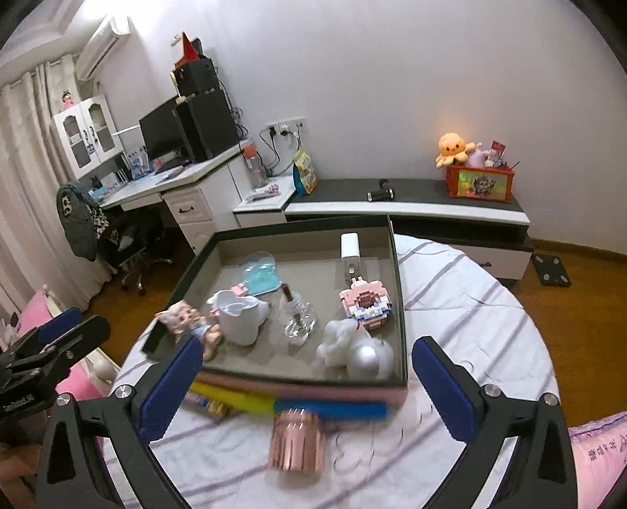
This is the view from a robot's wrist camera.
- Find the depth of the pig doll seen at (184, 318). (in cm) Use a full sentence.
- The range from the camera to the pig doll seen at (184, 318) is 26.8 centimeters.
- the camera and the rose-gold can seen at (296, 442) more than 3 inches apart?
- yes
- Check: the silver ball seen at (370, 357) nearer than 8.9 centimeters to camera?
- no
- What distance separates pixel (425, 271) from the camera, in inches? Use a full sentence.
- The range from the camera to pixel (425, 271) is 12.3 inches.
